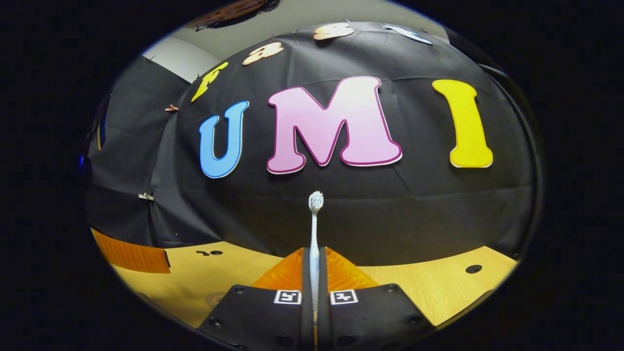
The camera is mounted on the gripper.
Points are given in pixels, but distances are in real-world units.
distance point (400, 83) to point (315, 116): 285 millimetres
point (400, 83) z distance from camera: 312 millimetres
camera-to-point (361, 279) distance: 81 millimetres
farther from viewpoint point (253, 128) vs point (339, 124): point (253, 128)
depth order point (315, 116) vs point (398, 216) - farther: point (315, 116)
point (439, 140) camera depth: 287 millimetres
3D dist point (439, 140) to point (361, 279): 402 millimetres
